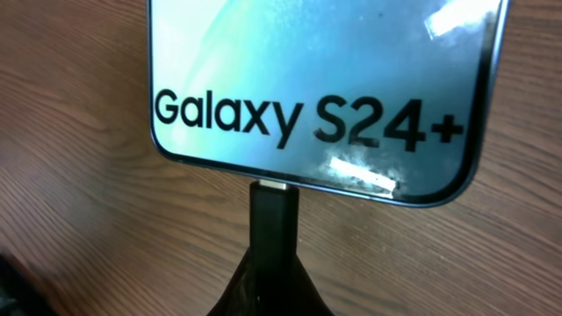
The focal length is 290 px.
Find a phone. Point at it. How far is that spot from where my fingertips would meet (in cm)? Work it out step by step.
Where the fingertips would meet: at (277, 261), depth ~ 9.5 cm
Phone: at (319, 95), depth ~ 5.8 cm
Forward = object depth - fingertip depth = 5.8 - 9.5 = -3.7 cm
Right of the fingertips ~ 0.8 cm
Down from the fingertips ~ -4.7 cm
Distance = sqrt(forward**2 + right**2 + down**2) = sqrt((-3.7)**2 + 0.8**2 + (-4.7)**2) = 6.0 cm
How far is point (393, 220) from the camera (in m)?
0.232
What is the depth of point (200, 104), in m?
0.066
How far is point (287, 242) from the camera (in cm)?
7.4
